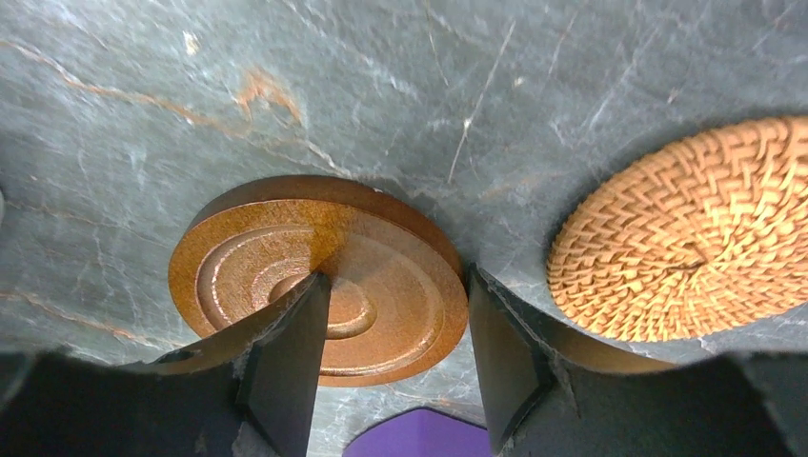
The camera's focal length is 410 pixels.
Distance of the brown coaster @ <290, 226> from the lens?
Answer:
129 mm
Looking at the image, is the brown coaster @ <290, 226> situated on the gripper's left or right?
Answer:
Left
